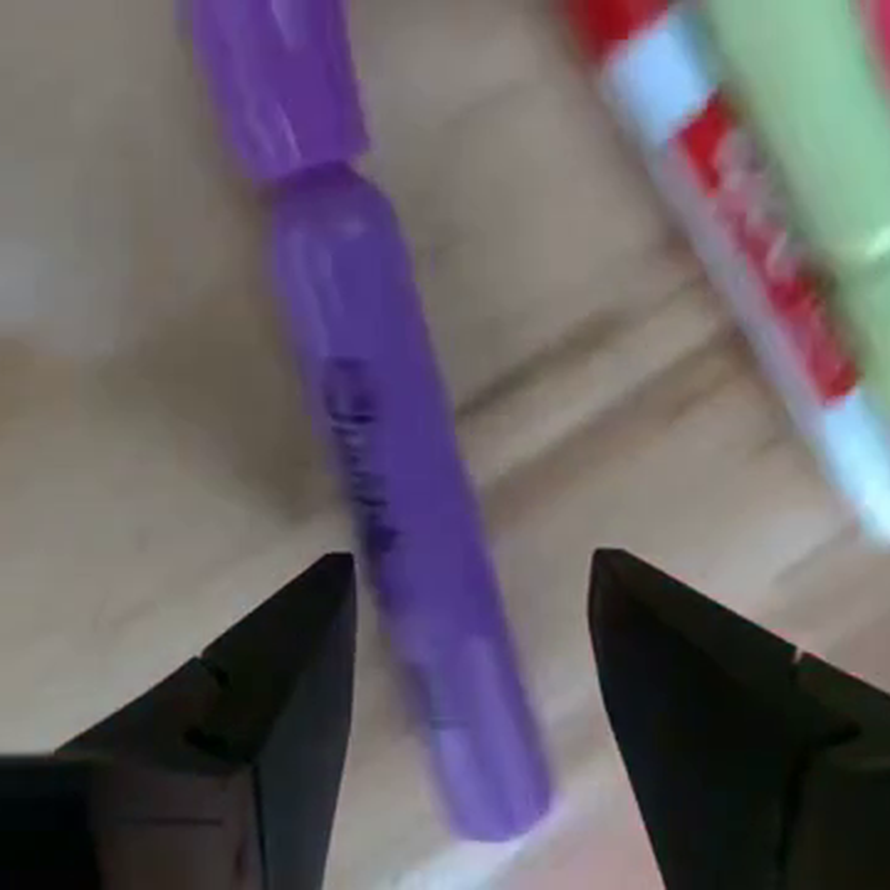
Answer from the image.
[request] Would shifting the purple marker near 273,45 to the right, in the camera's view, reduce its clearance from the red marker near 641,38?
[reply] Yes
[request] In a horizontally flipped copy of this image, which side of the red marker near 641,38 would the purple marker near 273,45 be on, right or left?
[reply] Right
